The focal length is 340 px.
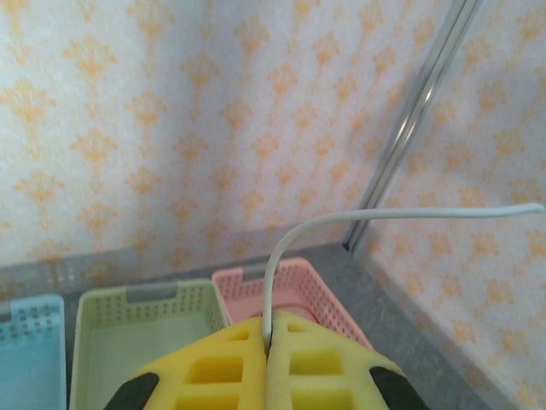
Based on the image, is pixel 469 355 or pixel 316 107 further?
pixel 469 355

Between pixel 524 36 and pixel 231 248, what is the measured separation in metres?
0.671

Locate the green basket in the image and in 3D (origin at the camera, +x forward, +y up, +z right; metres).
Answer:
[183,289], at (0.569, -0.141, -0.144)

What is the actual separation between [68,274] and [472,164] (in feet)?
2.571

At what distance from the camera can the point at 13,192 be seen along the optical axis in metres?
0.460

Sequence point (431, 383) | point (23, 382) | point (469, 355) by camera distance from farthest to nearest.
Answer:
point (469, 355)
point (431, 383)
point (23, 382)

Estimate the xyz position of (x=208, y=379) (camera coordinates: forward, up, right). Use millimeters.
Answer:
(71, -37, -13)

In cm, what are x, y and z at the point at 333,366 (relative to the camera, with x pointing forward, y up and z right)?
(7.1, -3.4, 1.4)

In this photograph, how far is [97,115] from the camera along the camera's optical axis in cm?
45.6

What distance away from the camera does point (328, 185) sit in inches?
30.74

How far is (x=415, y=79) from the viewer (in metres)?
0.709

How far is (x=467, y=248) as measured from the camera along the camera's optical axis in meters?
0.687

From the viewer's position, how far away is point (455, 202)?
700 millimetres

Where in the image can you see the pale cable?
(268, 291)

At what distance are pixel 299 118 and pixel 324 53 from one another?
11.8 centimetres

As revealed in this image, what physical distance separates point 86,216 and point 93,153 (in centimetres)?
11.3

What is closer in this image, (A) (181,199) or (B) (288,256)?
(A) (181,199)

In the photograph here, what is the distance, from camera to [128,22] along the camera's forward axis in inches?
16.14

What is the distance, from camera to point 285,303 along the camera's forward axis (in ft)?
2.265
